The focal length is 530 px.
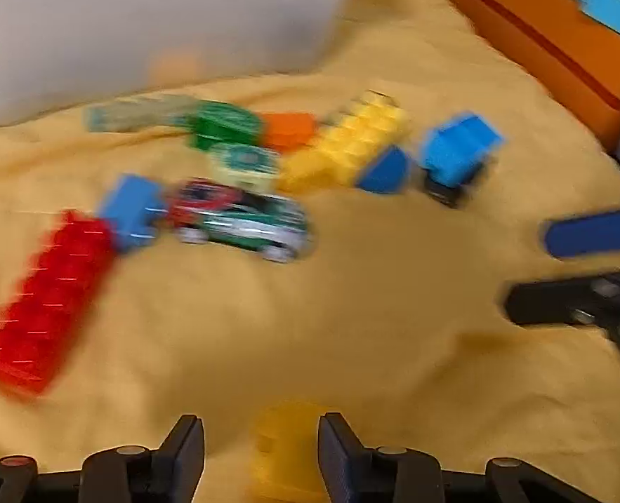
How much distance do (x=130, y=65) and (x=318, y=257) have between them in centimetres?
16.3

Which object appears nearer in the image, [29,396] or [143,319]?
[29,396]

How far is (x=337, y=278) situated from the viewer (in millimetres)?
225

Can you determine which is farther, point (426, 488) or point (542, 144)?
point (542, 144)

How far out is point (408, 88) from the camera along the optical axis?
335mm

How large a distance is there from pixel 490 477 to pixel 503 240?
0.194 m

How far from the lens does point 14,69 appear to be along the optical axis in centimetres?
23.9

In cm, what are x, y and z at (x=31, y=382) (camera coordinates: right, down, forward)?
(-9.3, 4.3, 15.3)

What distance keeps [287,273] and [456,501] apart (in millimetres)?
143

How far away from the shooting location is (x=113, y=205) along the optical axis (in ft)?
0.678

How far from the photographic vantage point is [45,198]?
8.64 inches

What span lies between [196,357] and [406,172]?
15.0 centimetres

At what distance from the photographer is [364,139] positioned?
0.820 ft

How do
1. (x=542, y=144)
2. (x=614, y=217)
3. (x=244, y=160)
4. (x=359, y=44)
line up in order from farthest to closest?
(x=359, y=44) > (x=542, y=144) > (x=244, y=160) > (x=614, y=217)

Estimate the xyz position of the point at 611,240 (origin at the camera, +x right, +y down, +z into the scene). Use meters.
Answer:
(0.122, -0.008, 0.187)

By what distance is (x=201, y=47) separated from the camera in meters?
0.296

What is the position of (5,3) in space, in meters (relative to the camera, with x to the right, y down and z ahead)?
(-0.144, -0.128, 0.205)

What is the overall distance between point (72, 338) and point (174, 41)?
0.188m

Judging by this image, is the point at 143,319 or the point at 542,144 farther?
the point at 542,144

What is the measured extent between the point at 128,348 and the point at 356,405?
8.6cm

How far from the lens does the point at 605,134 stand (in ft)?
1.227

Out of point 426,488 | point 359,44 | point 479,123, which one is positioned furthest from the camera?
point 359,44

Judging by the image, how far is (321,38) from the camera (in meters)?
0.338
